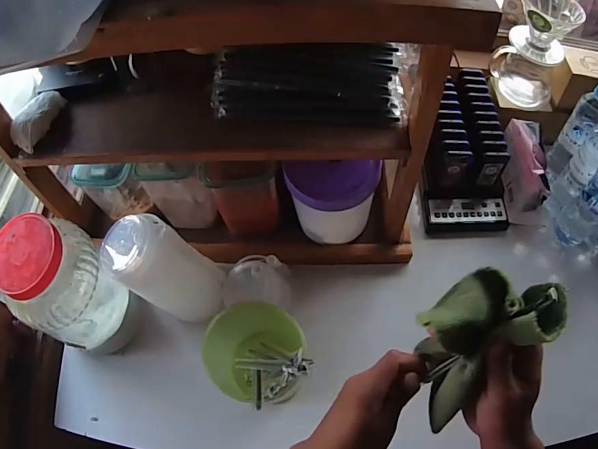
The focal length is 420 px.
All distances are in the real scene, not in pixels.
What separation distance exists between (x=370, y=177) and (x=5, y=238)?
476 mm

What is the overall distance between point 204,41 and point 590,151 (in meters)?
0.589

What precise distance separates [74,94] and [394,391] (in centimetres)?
53.3

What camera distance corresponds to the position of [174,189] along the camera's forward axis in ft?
2.118

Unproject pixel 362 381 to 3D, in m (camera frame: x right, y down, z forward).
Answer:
(0.052, 0.134, 0.336)

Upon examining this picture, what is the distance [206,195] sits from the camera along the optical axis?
2.162ft

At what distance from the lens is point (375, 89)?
45.5 cm

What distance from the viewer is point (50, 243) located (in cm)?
43.4

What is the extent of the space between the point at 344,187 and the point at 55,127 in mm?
395

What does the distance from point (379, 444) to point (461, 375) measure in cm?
9.9

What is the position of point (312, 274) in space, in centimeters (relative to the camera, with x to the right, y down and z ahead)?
(2.0, 7.9, 65.7)

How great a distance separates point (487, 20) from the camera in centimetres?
25.9

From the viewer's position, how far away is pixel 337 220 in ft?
2.023

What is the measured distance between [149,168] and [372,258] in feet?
1.177

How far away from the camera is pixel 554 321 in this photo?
248 mm

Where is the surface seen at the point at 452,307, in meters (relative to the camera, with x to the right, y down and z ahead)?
(0.098, 0.056, 0.255)

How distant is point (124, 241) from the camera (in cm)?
50.0

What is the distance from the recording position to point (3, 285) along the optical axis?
40.4 centimetres
